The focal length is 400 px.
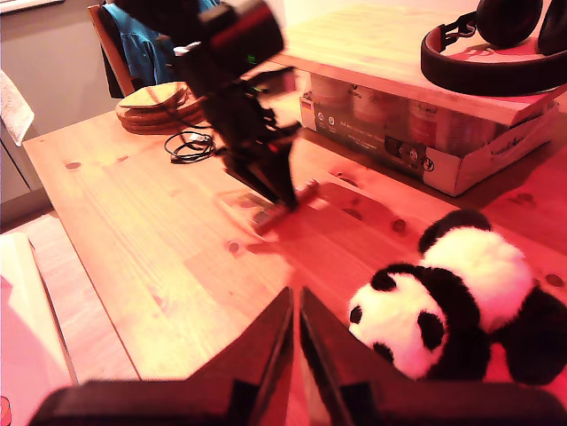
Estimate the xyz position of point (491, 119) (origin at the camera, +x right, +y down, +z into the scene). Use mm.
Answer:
(187, -87, 375)

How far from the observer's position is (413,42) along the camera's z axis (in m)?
0.54

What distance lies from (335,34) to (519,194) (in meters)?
0.36

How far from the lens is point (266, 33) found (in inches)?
16.14

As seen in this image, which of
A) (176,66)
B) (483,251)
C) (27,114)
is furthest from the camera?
(27,114)

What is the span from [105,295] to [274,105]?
50.5 centimetres

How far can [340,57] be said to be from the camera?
53.7 cm

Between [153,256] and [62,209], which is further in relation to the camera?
[62,209]

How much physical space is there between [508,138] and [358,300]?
321 millimetres

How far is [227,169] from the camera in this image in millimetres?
496

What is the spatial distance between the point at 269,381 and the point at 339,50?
55.2 centimetres

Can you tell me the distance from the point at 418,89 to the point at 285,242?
219 millimetres

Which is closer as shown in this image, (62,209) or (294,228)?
(294,228)

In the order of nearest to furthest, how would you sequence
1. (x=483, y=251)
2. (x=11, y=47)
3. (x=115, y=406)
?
(x=115, y=406)
(x=483, y=251)
(x=11, y=47)

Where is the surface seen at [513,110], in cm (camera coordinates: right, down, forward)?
(19.9, -9.1, 35.9)

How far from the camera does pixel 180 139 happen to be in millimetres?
734

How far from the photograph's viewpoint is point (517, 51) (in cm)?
46.5

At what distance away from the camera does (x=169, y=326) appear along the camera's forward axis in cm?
39.1

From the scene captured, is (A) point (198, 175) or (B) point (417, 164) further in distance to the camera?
(A) point (198, 175)

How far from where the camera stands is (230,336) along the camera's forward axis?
1.216 feet

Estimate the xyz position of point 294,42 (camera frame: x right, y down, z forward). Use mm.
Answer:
(9, -266, 630)

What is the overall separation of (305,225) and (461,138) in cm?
20.5

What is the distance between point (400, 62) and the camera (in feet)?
1.60
